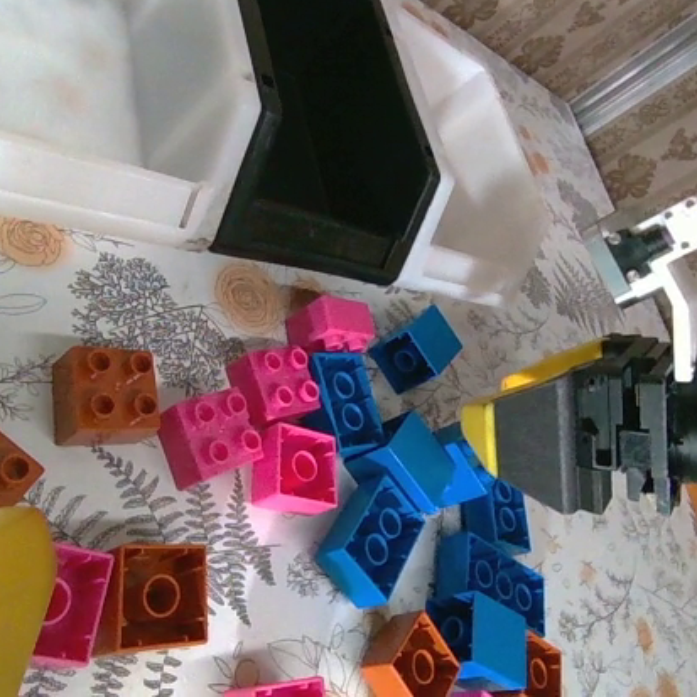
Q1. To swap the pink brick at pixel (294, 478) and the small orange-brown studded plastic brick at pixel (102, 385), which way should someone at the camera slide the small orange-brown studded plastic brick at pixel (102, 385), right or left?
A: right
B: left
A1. A

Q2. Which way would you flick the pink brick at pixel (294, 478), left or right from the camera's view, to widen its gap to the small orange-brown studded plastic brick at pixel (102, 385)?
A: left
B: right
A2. B

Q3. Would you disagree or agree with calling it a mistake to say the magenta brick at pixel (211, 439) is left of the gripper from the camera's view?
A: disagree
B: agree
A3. A

